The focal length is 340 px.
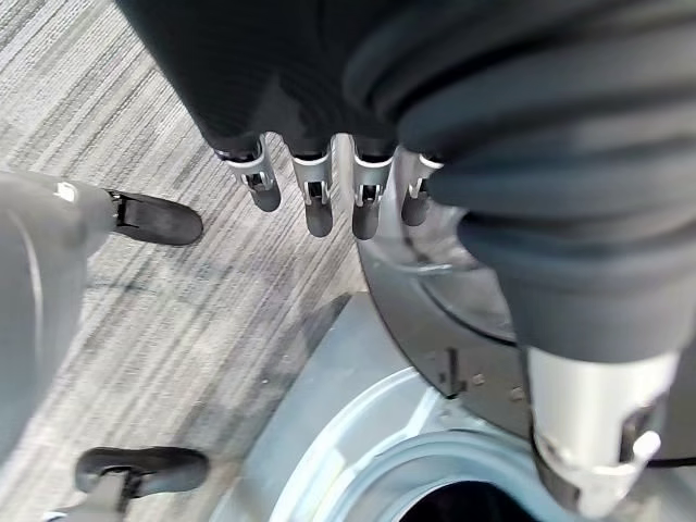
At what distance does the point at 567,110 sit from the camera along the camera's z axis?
4.5 cm

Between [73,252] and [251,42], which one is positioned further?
[73,252]

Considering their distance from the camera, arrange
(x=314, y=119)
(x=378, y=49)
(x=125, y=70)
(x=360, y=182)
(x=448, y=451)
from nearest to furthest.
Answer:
1. (x=378, y=49)
2. (x=314, y=119)
3. (x=360, y=182)
4. (x=448, y=451)
5. (x=125, y=70)

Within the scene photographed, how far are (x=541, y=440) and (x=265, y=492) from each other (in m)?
0.464

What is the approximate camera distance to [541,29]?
42mm

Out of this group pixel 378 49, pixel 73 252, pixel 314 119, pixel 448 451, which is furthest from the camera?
pixel 448 451

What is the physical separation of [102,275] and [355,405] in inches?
15.62

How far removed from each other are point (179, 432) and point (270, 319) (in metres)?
0.220

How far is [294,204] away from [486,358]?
0.423 meters

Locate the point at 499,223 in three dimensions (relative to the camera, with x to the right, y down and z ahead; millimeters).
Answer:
(26, -10, 61)

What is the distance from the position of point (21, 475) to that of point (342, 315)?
1.625ft

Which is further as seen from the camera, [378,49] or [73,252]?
[73,252]

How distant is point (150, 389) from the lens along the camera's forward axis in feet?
1.690

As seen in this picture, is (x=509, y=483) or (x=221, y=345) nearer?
(x=509, y=483)

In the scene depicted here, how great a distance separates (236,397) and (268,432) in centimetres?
7.9

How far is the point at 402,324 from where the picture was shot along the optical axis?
34.5cm

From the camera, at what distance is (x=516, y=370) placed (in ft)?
0.782

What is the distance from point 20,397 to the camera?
159 millimetres

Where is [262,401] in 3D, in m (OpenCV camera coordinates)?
(-0.157, 0.204, 0.576)

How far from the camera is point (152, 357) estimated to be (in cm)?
51.3

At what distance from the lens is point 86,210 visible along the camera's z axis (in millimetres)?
332

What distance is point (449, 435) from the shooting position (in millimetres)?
316

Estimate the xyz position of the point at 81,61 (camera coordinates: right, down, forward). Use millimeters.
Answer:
(-377, -302, 463)
